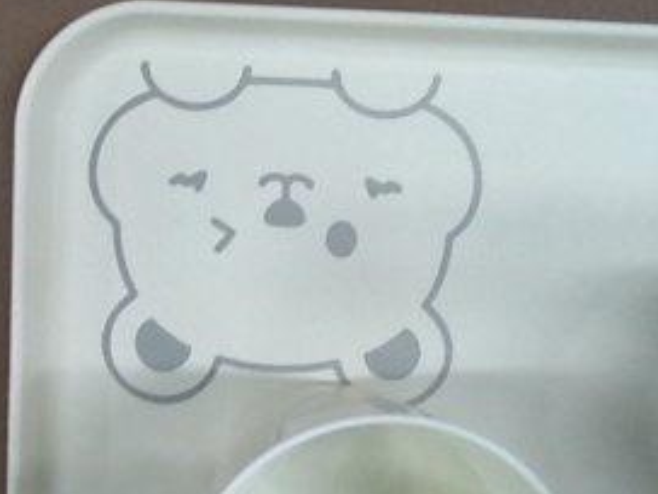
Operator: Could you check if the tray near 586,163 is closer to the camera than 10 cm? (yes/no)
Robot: no
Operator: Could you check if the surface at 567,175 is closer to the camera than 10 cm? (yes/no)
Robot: no
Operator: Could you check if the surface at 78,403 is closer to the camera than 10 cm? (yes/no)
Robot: no
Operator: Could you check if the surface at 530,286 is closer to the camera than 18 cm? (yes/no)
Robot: no
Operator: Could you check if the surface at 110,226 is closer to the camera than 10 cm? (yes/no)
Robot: no
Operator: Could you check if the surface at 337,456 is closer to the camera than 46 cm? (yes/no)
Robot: yes
